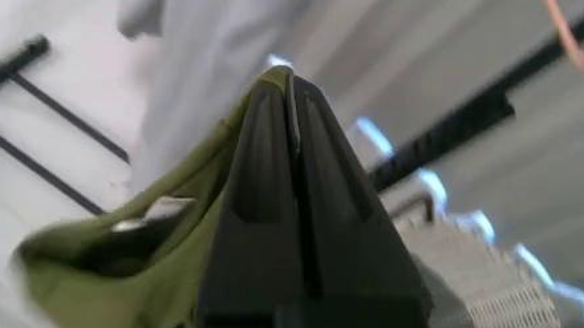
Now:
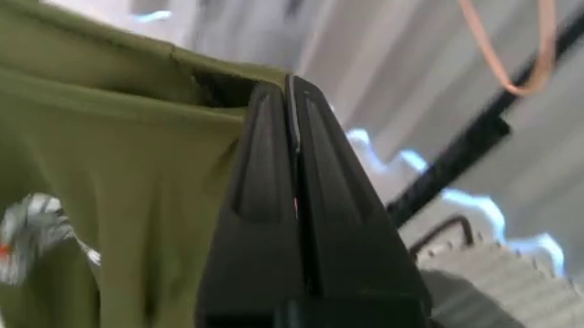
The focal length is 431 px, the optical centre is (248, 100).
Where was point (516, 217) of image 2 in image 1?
[458, 195]
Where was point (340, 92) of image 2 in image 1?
[301, 56]
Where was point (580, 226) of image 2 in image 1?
[516, 207]
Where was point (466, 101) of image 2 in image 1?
[432, 75]
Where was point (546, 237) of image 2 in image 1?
[480, 214]
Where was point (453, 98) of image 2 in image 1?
[419, 71]
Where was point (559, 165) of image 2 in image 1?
[509, 148]
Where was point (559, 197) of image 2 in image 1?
[502, 178]
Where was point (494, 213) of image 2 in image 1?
[437, 188]
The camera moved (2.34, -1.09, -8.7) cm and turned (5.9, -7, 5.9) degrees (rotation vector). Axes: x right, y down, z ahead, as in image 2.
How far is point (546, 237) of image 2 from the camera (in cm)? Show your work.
In image 1: (480, 214)
Lens distortion: small
Without the rotation = (480, 214) rotated by (-5.9, 7, -5.9) degrees = (577, 244)
Parallax in x = 577 - 546 = 31 px
Pixels from centre = 577 - 248 = 329 px
Depth = (focal length × move right - pixels from centre × move ahead) / parallax = (431 × 2.34 - 329 × (-8.7)) / 31 = (1008.54 - (-2862.3)) / 31 = 3870.84 / 31 = 124.9 cm
